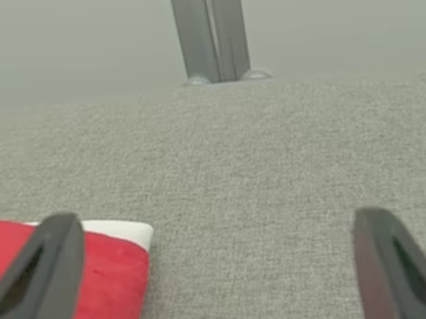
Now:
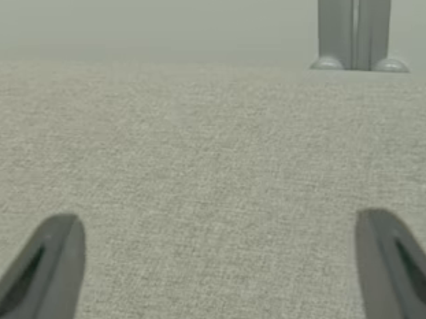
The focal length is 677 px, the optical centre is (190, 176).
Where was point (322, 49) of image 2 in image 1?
[190, 70]
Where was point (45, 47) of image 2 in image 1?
out of view
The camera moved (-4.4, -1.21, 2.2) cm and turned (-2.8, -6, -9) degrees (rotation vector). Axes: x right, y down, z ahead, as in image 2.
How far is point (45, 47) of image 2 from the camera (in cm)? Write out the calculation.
Match in image 1: out of view, so can't triangulate
Estimated depth ≈ 85.0 cm
